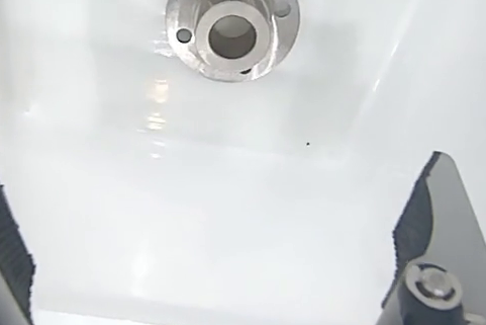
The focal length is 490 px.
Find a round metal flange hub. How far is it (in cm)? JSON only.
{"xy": [234, 9], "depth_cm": 18.2}
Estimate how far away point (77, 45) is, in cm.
21.9
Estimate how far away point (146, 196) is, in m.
0.270
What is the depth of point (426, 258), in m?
0.092
